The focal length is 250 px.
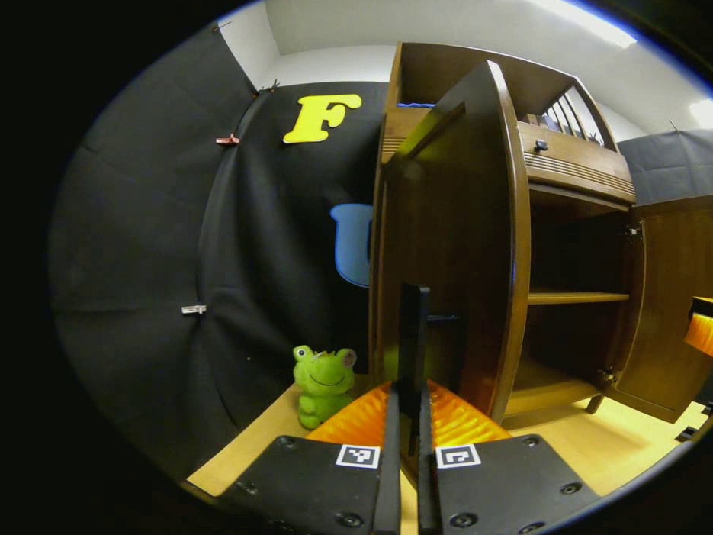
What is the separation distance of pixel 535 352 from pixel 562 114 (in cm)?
105.1

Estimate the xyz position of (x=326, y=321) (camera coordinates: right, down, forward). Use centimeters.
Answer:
(-10.9, 21.4, 83.8)

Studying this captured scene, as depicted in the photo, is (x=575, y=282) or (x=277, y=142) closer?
(x=575, y=282)

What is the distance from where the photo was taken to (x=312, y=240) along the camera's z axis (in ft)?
2.741

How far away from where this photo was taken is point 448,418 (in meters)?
0.083

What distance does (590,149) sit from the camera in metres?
0.279

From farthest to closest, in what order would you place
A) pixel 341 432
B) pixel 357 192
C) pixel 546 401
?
pixel 357 192 > pixel 546 401 > pixel 341 432

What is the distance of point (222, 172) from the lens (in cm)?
81.0

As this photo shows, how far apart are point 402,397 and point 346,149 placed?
940mm

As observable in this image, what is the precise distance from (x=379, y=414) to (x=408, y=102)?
1094 mm

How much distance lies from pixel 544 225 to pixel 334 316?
791 millimetres

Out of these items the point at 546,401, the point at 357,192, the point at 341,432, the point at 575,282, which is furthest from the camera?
the point at 357,192

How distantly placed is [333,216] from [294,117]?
578 mm

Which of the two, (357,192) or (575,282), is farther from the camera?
(357,192)

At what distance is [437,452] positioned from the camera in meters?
0.058

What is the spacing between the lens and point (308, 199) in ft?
2.755

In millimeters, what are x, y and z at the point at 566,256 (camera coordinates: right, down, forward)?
(637, -42, 546)

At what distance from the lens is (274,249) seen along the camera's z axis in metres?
0.829

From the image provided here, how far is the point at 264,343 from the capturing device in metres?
0.835

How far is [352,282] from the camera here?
32.58 inches

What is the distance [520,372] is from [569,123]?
38.22 inches

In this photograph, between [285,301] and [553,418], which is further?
[285,301]

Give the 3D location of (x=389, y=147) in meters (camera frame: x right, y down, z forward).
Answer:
(0.046, -0.232, 0.368)
